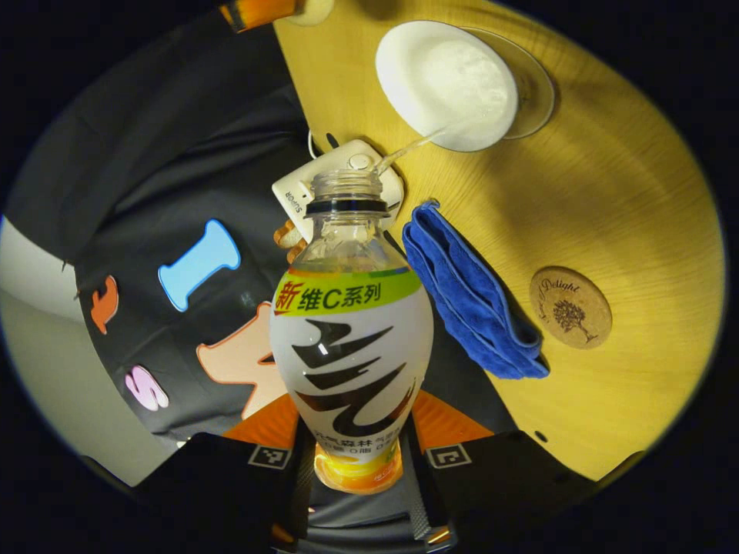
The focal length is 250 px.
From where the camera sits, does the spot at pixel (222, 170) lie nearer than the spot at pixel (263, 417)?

no

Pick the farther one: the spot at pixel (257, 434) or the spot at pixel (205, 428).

spot at pixel (205, 428)

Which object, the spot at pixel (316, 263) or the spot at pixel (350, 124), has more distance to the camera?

spot at pixel (350, 124)

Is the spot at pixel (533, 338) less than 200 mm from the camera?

no

